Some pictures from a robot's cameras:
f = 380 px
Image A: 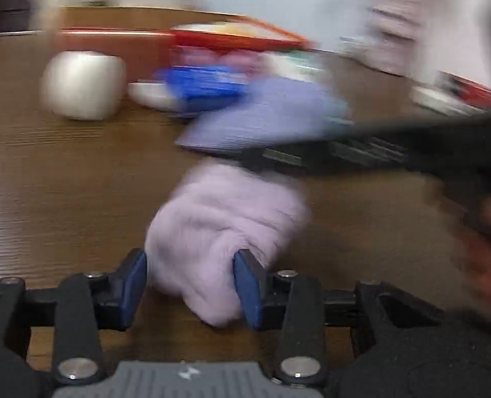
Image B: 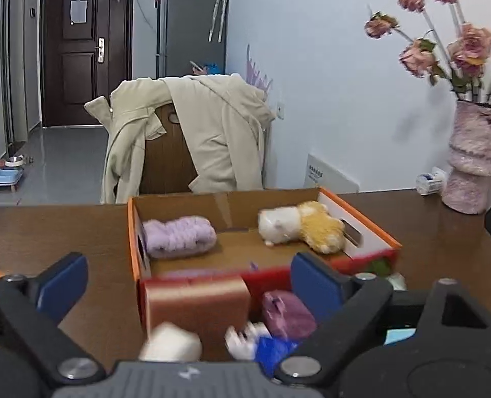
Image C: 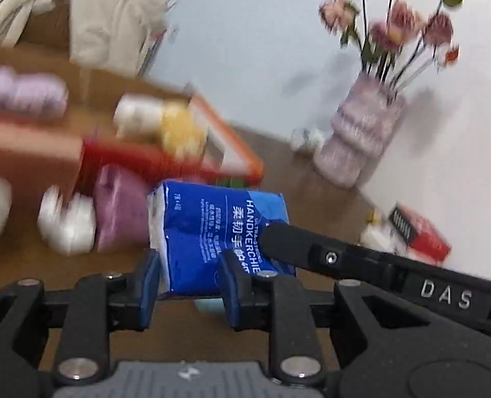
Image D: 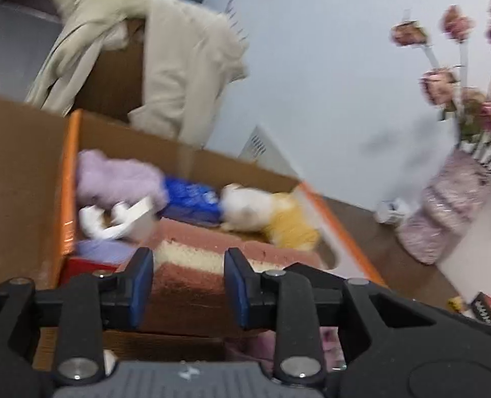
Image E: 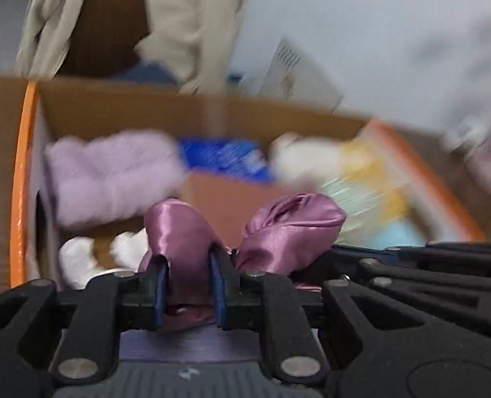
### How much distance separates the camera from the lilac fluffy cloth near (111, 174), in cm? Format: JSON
{"answer_cm": 23.4}

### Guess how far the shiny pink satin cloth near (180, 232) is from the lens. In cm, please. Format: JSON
{"answer_cm": 13.8}

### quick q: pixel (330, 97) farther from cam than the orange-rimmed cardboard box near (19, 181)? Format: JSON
{"answer": true}

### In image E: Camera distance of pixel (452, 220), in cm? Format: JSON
{"answer_cm": 30.2}

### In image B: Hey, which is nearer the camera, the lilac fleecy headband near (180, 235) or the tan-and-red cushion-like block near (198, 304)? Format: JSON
{"answer": "tan-and-red cushion-like block"}

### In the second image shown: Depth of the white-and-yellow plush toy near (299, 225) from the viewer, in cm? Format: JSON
{"answer_cm": 59.0}

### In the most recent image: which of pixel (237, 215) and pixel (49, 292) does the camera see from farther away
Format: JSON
{"answer": "pixel (237, 215)"}

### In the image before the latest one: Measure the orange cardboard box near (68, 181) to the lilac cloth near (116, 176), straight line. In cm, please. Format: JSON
{"answer_cm": 10.5}

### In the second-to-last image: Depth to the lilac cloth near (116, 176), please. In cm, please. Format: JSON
{"answer_cm": 37.4}

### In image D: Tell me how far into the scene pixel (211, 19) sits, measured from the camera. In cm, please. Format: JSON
{"answer_cm": 100.0}

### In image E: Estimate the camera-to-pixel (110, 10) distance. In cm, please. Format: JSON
{"answer_cm": 74.5}

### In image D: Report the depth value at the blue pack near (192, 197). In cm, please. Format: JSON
{"answer_cm": 44.6}

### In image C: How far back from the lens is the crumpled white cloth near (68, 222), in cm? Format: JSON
{"answer_cm": 28.4}

